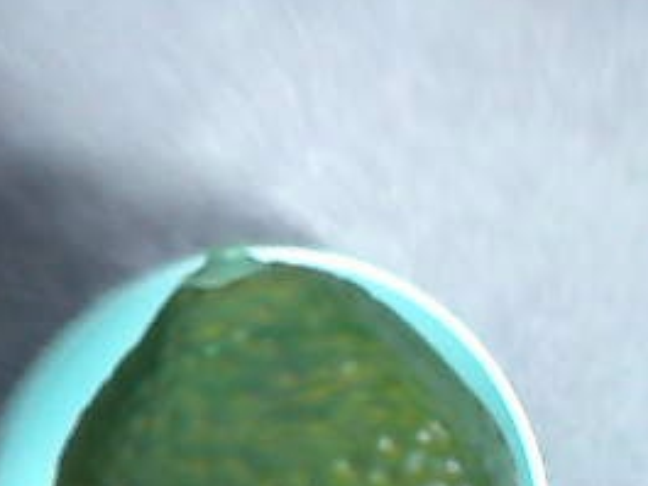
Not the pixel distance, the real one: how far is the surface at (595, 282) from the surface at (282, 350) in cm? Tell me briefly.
~23.3 centimeters

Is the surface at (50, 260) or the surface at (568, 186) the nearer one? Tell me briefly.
That's the surface at (50, 260).

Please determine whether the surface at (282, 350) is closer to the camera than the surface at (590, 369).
Yes.

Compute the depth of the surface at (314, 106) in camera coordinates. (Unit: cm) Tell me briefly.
It's 31.1 centimeters away.

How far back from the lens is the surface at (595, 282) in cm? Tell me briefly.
It's roughly 32.4 centimeters from the lens.

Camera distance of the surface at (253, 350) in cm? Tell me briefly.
10.6 centimeters, roughly.

